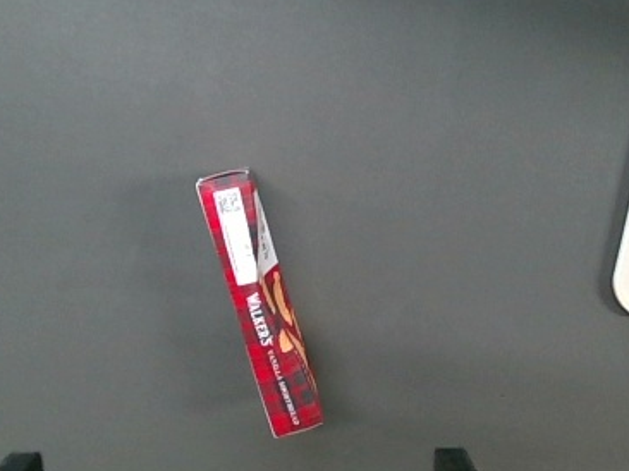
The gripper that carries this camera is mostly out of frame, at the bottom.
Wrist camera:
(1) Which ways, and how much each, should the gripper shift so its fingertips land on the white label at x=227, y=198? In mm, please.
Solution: left 28 millimeters; up 27 millimeters; forward 353 millimeters
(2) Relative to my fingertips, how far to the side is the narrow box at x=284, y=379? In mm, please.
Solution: right 15 millimeters
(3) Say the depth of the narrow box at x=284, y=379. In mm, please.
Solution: 529 millimeters
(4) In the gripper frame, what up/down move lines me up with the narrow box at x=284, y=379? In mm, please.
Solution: down 117 millimeters
